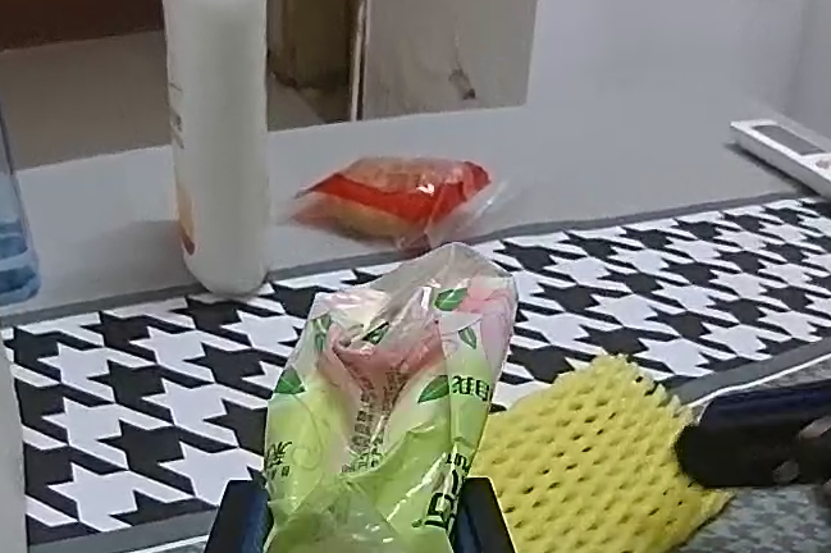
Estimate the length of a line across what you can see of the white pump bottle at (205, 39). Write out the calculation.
True size ≈ 3.8 cm
Endpoints: (163, 42), (268, 37)
Apparent size = sqrt((268 - 163)^2 + (42 - 37)^2) = 105 px
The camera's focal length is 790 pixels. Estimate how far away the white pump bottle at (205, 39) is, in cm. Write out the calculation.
Distance from the camera = focal length * true size / apparent size = 790 * 3.8 / 105 = 28.6 cm
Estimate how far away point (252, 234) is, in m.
0.31
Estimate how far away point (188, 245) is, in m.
0.31
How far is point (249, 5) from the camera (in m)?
0.27
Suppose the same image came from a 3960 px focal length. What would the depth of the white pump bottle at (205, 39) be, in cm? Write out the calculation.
Distance from the camera = focal length * true size / apparent size = 3960 * 3.8 / 105 = 143.3 cm
